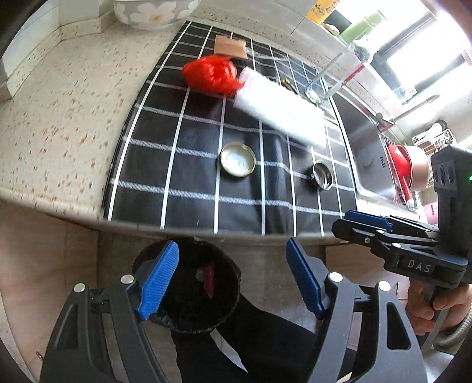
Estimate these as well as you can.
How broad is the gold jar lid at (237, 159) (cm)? I'd estimate 4.4 cm.
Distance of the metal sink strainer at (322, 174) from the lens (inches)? 9.8 in.
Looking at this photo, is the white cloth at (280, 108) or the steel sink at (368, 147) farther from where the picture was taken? That would be the steel sink.
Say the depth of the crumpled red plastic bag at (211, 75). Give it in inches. Around 7.0 in.
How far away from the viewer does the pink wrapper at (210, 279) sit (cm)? 49.1 cm from the camera.
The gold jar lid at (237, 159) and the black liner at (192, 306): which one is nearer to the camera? The gold jar lid, it seems.
